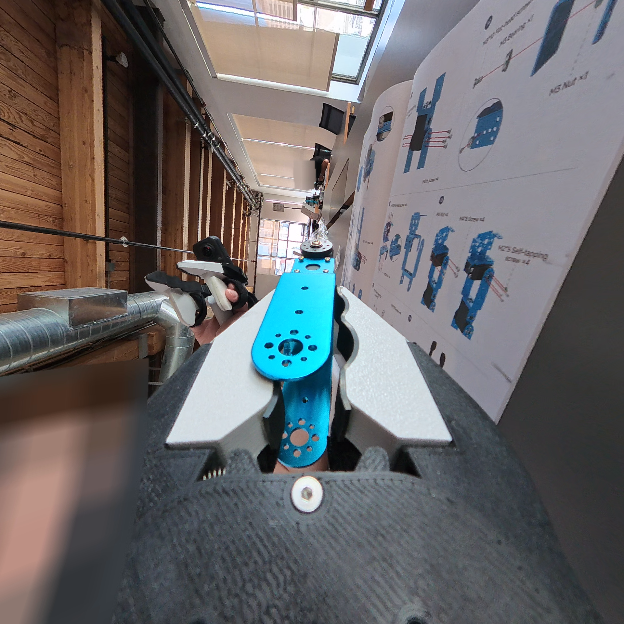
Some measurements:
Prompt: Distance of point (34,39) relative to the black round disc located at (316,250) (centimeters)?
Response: 379.3 centimeters.

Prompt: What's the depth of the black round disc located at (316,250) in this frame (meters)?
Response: 0.148 meters.

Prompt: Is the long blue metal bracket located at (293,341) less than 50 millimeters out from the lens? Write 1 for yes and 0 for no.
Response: 0

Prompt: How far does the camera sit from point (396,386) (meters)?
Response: 0.077 meters.

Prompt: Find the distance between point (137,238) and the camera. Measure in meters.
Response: 3.650 meters.

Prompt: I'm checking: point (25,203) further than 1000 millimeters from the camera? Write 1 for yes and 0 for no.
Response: 1

